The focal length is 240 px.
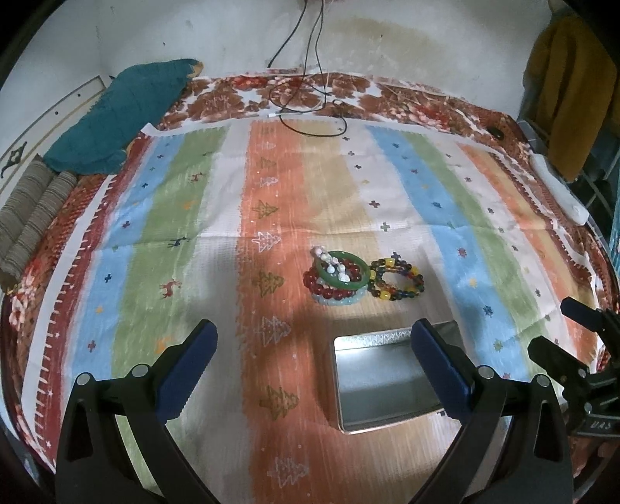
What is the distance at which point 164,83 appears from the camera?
0.538 metres

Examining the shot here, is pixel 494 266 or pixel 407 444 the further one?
pixel 494 266

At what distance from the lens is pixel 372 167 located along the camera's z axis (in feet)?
1.566

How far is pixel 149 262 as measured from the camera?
0.297m

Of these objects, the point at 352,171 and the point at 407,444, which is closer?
the point at 407,444

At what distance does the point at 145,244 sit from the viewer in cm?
31.4

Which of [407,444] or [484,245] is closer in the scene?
[407,444]

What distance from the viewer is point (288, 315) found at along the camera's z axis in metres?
0.276

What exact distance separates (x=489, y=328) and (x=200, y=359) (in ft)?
1.235

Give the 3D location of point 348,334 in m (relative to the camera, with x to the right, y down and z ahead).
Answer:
(0.042, 0.094, 0.275)

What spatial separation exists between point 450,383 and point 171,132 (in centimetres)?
76.2

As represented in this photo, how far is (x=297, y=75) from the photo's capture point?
720mm

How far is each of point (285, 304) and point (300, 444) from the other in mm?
166

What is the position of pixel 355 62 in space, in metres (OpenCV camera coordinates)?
(0.168, -0.775, 0.714)

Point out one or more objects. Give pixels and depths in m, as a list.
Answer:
- striped cloth (271, 217): 0.367 m
- tin (382, 384): 0.236 m

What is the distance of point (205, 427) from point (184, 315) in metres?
0.140

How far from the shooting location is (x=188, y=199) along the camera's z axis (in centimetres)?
37.7

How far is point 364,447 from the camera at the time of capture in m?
0.190
